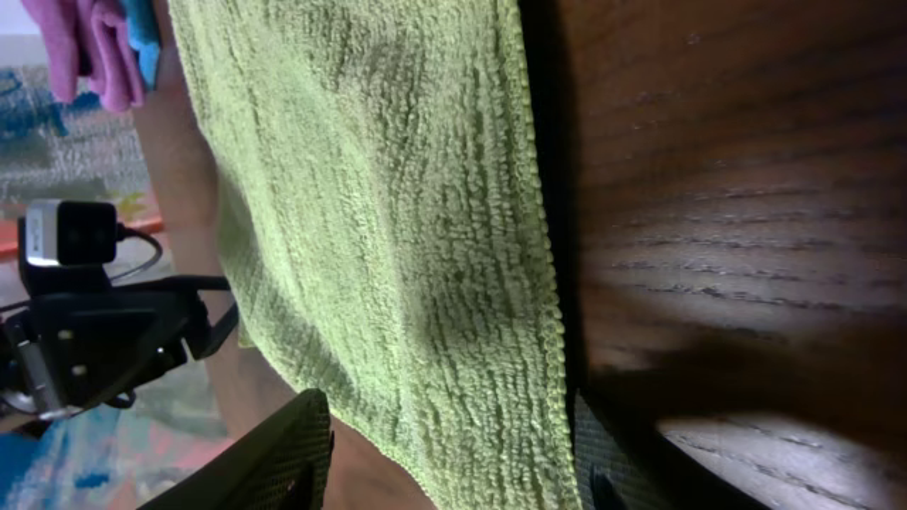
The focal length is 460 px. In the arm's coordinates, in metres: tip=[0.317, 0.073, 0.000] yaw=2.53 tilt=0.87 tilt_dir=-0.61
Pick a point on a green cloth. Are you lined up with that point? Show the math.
Green cloth: pixel (360, 94)
Where the gripper would land if lowered vertically: (499, 390)
Gap right in the picture: about -0.050 m
Gap up in the picture: about 0.059 m
Picture right, in the arm's axes = (cos(yaw), sin(yaw)) = (cos(2.53), sin(2.53)) = (-0.819, 0.574)
Picture up, in the arm's axes = (-sin(yaw), cos(yaw)) = (-0.574, -0.819)
Move = gap right * picture right + gap up * picture up = -0.050 * (-0.819, 0.574) + 0.059 * (-0.574, -0.819) = (0.007, -0.077) m
New position = tip + move = (0.317, 0.073) + (0.007, -0.077) = (0.324, -0.004) m
Distance to move = sqrt(0.007^2 + (-0.077)^2) = 0.077 m
Lined up (within 0.02 m)? 0.077 >= 0.02, so no
